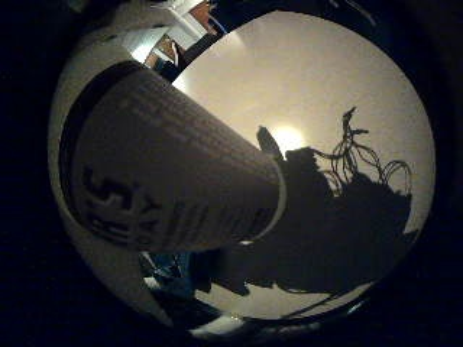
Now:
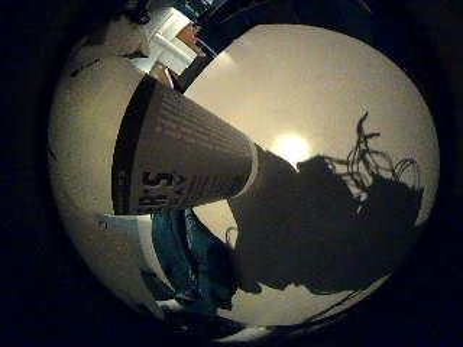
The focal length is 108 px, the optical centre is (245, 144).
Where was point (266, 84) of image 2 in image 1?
[271, 68]
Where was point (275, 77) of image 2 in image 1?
[281, 63]
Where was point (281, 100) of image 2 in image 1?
[282, 86]
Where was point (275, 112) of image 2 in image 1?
[274, 96]
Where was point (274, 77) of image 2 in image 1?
[279, 62]
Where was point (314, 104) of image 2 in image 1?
[315, 95]
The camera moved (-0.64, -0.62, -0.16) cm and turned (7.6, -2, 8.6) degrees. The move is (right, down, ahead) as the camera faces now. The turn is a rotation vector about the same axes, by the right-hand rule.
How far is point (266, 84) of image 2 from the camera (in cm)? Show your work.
Same point in image 1: (271, 68)
Lens distortion: too large to triangulate
Depth ≈ 16.9 cm
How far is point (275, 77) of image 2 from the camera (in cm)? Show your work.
Same point in image 1: (281, 63)
Lens distortion: too large to triangulate
Depth ≈ 16.4 cm
